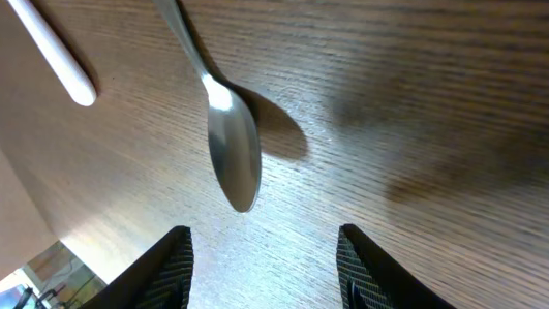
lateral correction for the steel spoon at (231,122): Left.
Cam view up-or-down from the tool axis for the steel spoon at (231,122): Up.
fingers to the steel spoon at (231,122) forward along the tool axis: 32 mm.
